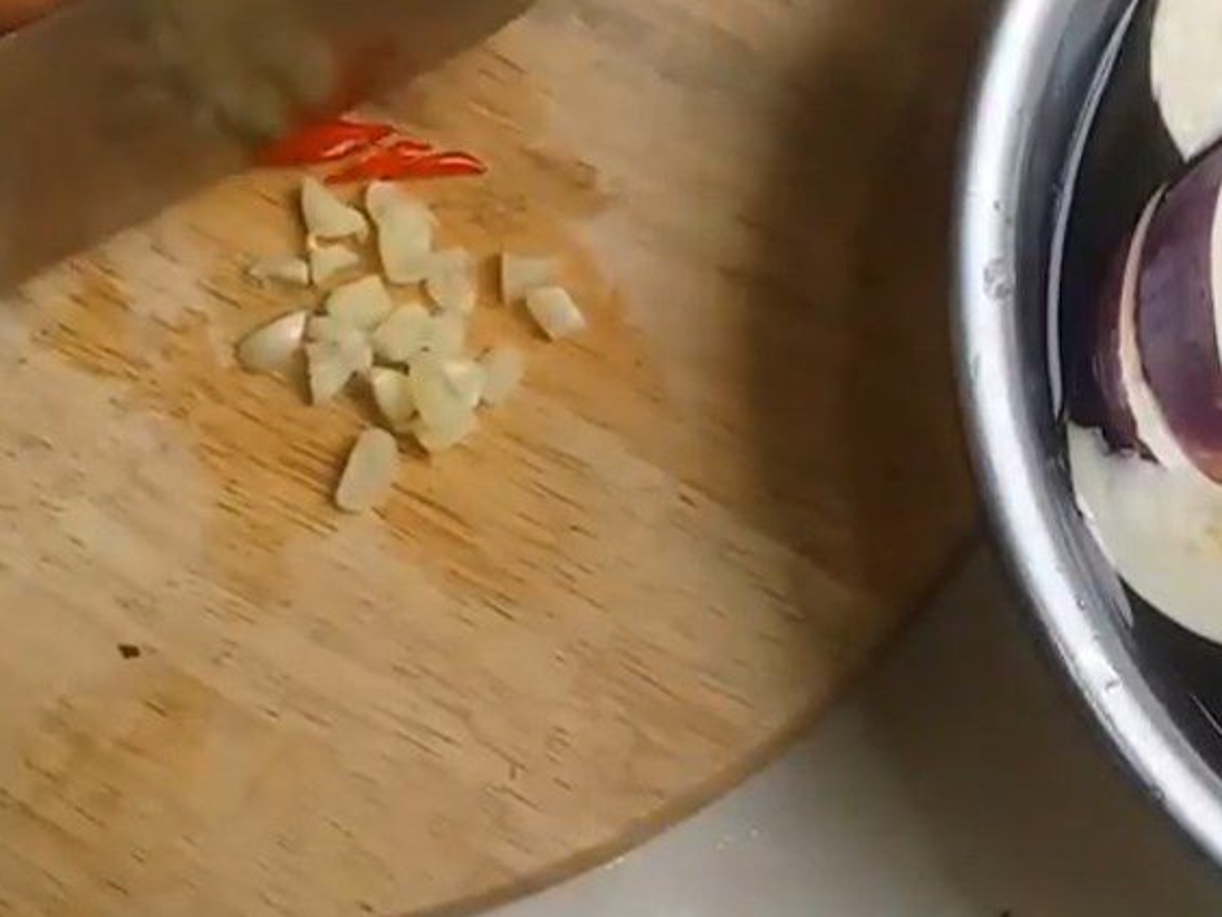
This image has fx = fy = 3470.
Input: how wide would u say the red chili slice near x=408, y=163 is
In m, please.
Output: To grasp the red chili slice near x=408, y=163, the gripper must open about 0.007m.
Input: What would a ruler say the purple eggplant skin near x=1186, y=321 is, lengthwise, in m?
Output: The true length of the purple eggplant skin near x=1186, y=321, not its pixel size, is 0.050m.
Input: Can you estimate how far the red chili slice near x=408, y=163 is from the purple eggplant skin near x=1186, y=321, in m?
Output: The Euclidean distance from the purple eggplant skin near x=1186, y=321 to the red chili slice near x=408, y=163 measures 0.136m.
